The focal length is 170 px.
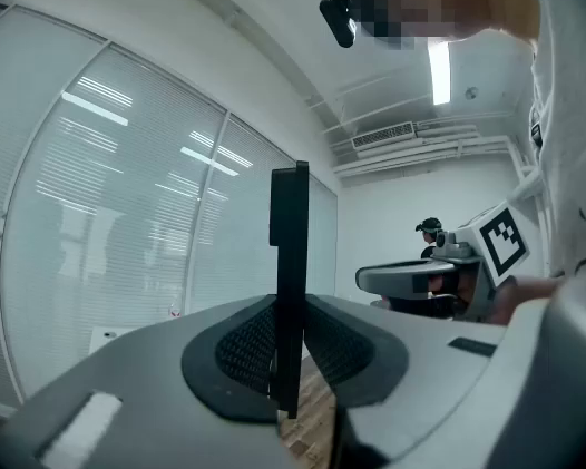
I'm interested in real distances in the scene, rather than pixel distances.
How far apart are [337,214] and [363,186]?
704 mm

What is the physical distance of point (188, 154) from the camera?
931mm

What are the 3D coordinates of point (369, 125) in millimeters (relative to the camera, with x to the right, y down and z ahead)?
(1279, -1759, 2285)

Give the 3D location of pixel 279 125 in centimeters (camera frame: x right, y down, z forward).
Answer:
(-14.9, -121.0, 162.5)

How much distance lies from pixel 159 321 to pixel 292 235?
1179 mm

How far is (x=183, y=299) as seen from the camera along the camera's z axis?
0.91 meters

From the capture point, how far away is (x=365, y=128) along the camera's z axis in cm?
236.3

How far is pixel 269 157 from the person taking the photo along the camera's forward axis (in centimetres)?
154.1

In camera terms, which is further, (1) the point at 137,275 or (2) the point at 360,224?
(2) the point at 360,224

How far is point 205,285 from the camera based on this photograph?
3.449 feet

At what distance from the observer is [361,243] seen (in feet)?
8.23

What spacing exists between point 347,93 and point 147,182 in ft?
8.12

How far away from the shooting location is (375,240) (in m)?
2.42

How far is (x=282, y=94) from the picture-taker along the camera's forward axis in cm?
166.7

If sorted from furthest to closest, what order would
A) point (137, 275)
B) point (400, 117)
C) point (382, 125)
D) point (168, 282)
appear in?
point (382, 125)
point (400, 117)
point (168, 282)
point (137, 275)

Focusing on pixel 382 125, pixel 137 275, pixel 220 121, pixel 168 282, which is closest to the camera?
pixel 137 275

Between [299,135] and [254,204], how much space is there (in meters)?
1.21

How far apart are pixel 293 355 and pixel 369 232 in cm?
266.5

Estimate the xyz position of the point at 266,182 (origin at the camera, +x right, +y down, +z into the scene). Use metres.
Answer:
(-0.246, -0.492, 1.513)

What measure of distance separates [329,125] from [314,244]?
2.06 metres

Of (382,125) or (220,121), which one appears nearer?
(220,121)

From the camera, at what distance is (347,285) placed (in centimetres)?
245.9

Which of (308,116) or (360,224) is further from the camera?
(360,224)
